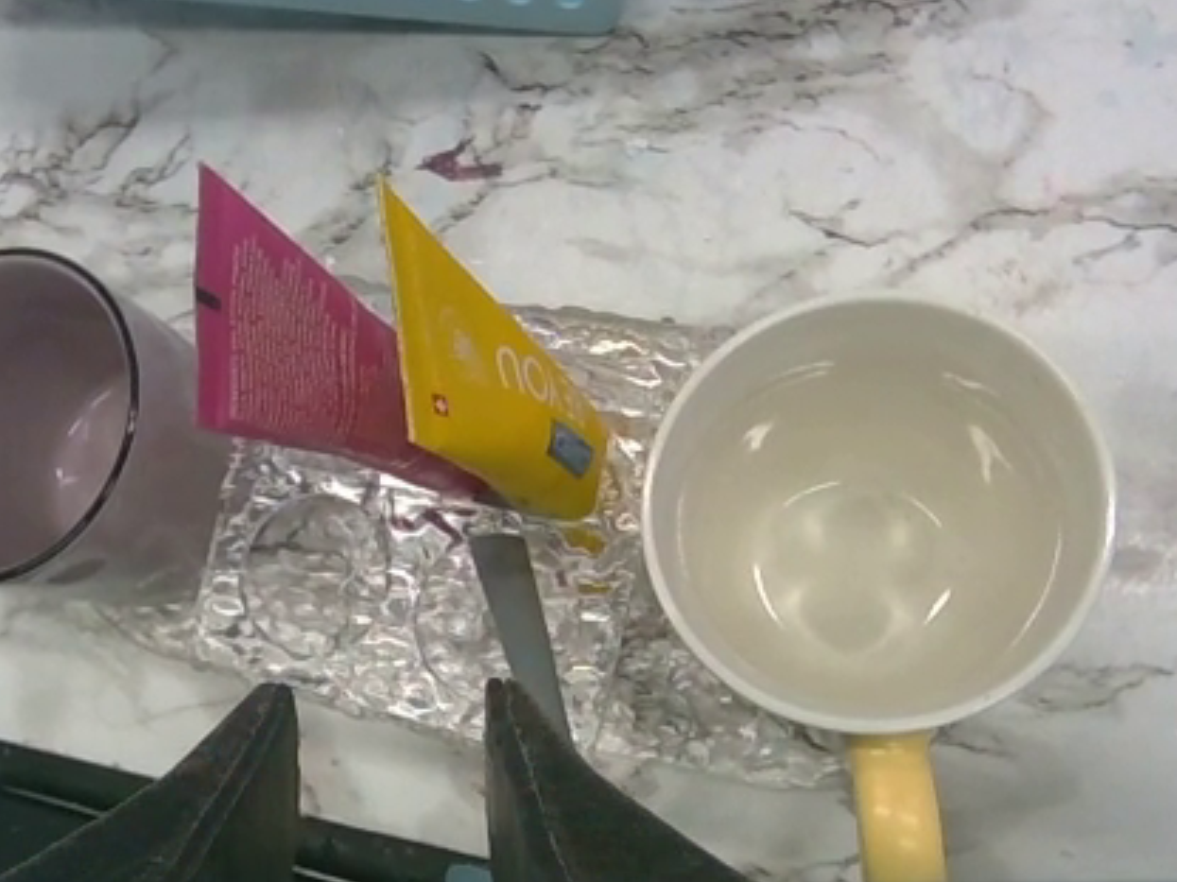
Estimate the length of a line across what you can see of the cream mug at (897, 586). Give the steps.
Physical size ≈ 7.7 cm
Opposite edges: (650, 457), (1047, 665)
Size in the image = √((1047 - 650)² + (665 - 457)²) = 448 px
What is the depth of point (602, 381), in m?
0.312
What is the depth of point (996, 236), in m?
0.297
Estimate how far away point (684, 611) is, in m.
0.210
